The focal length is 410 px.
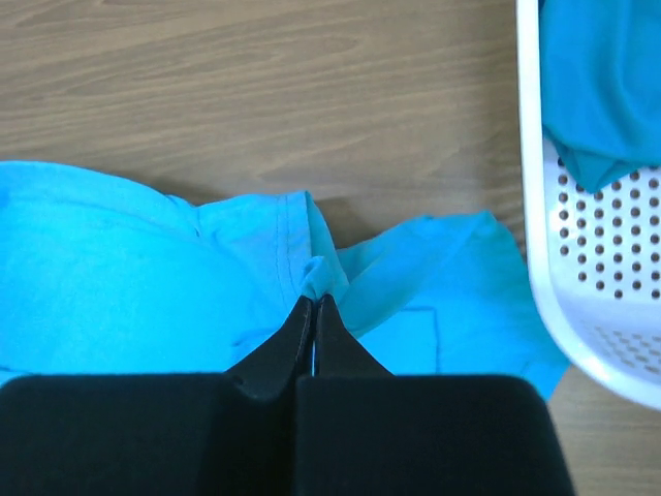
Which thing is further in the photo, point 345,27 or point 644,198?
point 345,27

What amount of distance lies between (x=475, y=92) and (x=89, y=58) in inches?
13.28

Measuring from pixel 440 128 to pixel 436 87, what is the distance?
0.03m

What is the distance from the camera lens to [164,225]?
1.095ft

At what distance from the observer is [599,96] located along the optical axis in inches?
8.62

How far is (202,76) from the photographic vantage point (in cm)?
33.7

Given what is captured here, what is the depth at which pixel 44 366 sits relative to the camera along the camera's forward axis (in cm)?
36.5

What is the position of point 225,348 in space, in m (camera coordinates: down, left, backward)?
(0.081, 0.088, -0.332)

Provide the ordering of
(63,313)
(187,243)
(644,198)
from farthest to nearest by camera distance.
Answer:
(63,313)
(187,243)
(644,198)

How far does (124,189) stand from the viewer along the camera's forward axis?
0.34 m

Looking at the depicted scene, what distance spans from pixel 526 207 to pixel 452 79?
13.6cm

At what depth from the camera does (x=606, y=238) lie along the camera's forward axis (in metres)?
0.27

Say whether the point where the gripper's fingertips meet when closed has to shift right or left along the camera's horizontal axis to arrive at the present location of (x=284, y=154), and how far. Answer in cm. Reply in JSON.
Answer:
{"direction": "left", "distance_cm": 3.3}

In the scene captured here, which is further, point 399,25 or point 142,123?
point 142,123

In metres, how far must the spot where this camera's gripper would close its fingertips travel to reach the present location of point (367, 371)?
0.07

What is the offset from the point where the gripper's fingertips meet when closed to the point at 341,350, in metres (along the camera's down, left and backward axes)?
(0.003, -0.008, 0.057)

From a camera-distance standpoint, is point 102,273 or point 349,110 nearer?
point 349,110

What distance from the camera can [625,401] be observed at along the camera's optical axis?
27.0cm

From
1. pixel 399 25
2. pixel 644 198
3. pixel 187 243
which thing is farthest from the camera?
pixel 187 243

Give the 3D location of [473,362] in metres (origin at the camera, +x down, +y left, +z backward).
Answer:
(0.080, -0.100, -0.289)

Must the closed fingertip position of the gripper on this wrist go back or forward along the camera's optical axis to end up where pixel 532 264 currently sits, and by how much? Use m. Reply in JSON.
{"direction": "forward", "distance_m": 0.052}

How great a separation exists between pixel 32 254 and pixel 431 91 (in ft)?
1.24

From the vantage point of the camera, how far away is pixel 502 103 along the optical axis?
284 millimetres

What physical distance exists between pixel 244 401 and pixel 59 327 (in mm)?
406

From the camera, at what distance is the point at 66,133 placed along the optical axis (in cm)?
37.1

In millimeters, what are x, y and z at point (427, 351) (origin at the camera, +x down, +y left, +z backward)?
(75, -69, -298)

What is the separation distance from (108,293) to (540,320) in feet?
1.15
